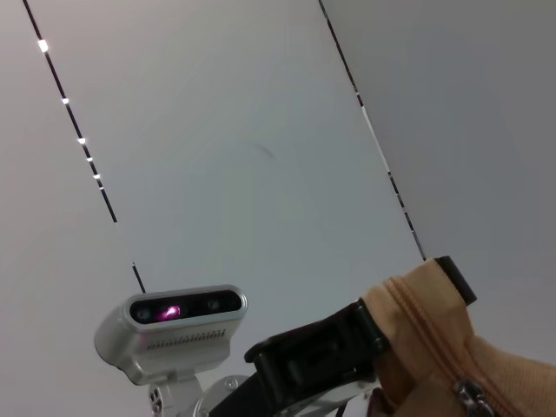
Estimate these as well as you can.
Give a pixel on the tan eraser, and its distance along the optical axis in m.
I'd need a view that shows the tan eraser, and this one doesn't.
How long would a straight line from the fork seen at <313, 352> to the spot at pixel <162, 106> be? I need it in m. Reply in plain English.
This image doesn't seem to have a fork in it.
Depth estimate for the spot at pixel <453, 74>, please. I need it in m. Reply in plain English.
It's 0.616 meters away.
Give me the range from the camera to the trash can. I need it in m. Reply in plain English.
I can't find the trash can in this picture.
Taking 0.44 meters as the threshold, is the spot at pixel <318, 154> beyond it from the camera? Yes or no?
Yes
